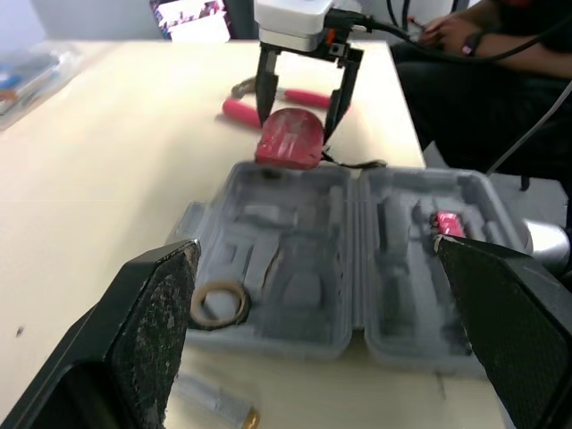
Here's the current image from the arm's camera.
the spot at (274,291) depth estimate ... 0.241 metres
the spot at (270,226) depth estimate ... 0.292 metres
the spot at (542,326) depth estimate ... 0.061 metres
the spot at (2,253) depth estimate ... 0.291 metres
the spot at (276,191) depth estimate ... 0.328 metres
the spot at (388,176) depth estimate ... 0.336 metres
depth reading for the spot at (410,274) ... 0.253 metres
